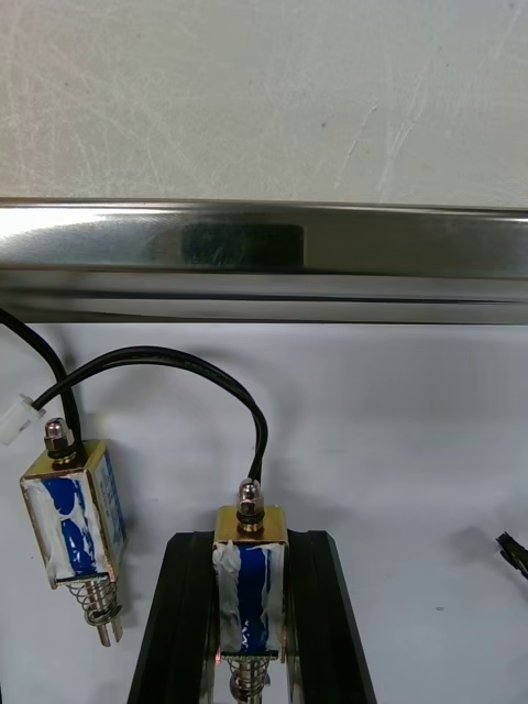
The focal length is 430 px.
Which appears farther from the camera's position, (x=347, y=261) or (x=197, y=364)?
(x=197, y=364)

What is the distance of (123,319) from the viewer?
10.2 centimetres

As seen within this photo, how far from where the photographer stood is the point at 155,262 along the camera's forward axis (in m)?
0.072

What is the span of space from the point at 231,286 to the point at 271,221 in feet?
0.052

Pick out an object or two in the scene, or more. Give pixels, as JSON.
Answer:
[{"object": "black cable", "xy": [165, 362]}]

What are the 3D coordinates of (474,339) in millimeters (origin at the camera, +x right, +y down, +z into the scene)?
(55, 0, 107)

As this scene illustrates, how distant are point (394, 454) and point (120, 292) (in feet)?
0.257

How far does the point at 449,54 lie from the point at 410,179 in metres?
0.029

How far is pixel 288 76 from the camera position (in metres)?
0.098

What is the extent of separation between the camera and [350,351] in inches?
4.19

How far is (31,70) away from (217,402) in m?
0.086

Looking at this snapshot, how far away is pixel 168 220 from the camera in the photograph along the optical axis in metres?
0.071

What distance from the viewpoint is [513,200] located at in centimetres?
10.4

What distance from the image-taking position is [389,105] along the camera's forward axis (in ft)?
0.328

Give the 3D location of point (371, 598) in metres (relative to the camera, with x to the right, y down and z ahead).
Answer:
(0.032, 0.071, 0.117)

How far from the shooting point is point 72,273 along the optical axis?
7.4 centimetres

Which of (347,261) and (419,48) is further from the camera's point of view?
(419,48)

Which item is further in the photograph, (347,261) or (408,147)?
(408,147)
